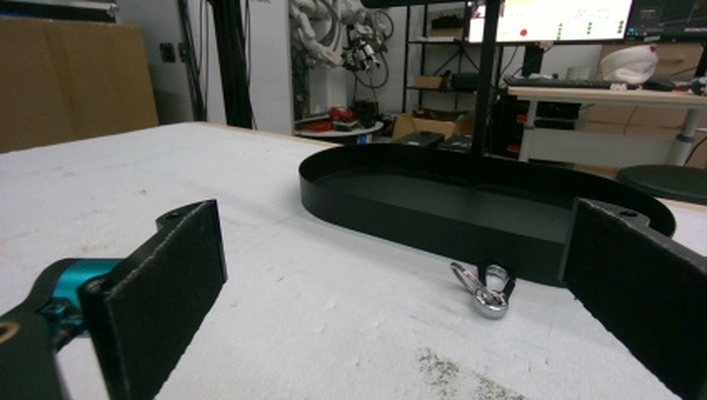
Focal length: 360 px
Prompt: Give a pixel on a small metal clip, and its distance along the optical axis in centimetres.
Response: (482, 292), 20 centimetres

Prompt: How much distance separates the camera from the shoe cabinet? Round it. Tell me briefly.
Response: I can't see the shoe cabinet here.

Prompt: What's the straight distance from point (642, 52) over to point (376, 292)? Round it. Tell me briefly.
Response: approx 161 centimetres

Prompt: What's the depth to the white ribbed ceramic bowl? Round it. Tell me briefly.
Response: No white ribbed ceramic bowl in view, so I can't say.

